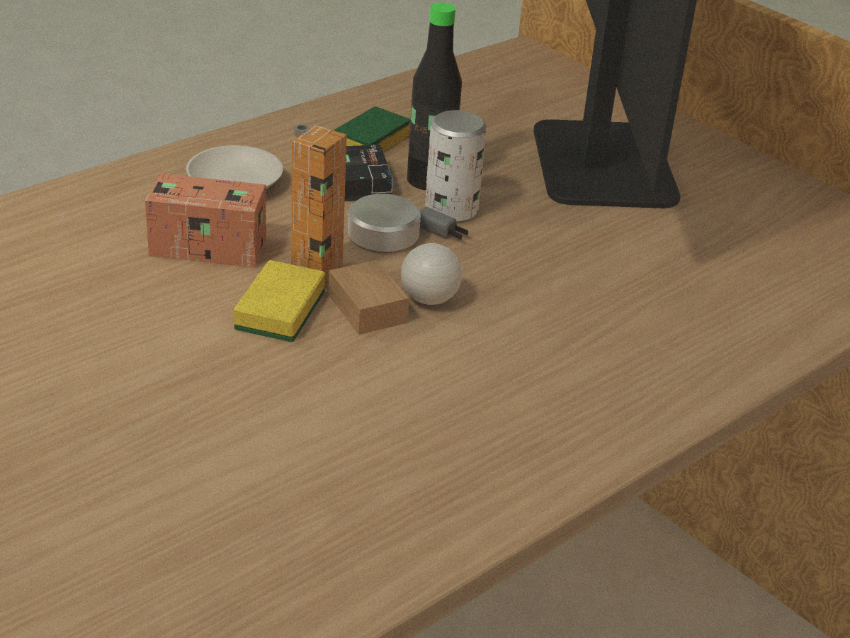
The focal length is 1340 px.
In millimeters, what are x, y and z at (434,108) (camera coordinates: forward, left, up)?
(1616, -12, 254)

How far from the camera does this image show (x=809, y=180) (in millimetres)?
1768

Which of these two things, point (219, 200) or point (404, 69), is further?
point (404, 69)

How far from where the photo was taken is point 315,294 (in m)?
1.446

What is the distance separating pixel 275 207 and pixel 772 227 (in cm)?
61.5

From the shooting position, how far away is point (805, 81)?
1.735m

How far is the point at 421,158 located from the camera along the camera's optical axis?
165.9 cm

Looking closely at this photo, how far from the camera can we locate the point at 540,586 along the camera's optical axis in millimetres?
2093

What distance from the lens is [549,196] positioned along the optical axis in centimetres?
168.4

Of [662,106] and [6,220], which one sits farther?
[6,220]

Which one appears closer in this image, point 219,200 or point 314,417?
point 314,417

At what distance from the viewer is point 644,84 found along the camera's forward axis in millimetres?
1525

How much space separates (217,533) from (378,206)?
0.532 m

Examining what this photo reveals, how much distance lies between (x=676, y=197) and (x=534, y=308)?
317mm

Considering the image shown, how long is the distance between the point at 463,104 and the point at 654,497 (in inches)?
30.49

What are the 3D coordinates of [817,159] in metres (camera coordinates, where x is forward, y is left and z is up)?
(1.762, -0.517, 0.210)

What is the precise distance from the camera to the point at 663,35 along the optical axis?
144.0 cm
